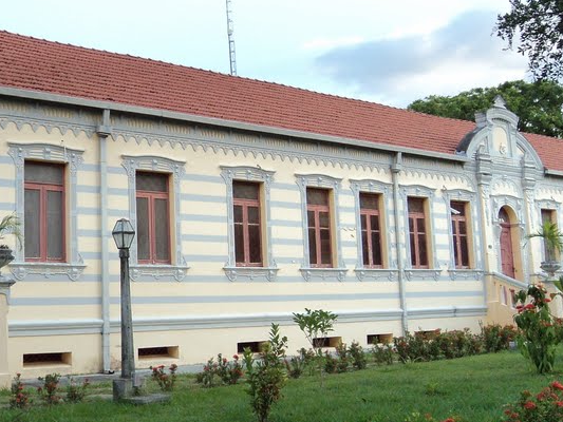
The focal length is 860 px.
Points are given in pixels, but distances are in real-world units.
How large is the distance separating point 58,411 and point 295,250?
32.8ft

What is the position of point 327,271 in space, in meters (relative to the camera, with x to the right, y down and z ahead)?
(1.05, 1.39, 19.81)

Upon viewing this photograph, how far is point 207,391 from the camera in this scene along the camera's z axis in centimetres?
1166

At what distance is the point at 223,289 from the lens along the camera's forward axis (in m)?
17.6

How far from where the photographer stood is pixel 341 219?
2034 cm

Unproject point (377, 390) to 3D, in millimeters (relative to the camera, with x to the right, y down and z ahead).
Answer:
(1174, 2217, 10757)

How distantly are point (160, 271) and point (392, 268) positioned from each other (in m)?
7.04

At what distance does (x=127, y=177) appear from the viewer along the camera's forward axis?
1635 centimetres

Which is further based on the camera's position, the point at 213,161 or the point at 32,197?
the point at 213,161

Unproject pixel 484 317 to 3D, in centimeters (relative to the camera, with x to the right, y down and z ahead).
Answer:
(545, 286, 2371)

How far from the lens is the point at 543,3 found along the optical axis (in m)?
8.83

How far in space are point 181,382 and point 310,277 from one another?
6595mm

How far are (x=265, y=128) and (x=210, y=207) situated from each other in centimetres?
222

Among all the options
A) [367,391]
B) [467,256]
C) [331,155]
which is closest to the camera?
[367,391]

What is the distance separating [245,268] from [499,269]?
9.34m

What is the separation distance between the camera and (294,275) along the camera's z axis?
1911 cm

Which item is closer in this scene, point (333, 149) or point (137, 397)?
point (137, 397)

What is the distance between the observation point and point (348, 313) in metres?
20.0

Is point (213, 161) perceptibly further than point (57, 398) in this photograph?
Yes

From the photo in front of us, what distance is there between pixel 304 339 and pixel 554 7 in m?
11.5

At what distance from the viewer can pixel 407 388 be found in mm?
10886

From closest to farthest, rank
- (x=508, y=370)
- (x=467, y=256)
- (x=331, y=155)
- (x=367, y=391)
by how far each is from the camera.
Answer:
(x=367, y=391) → (x=508, y=370) → (x=331, y=155) → (x=467, y=256)

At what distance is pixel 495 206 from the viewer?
980 inches
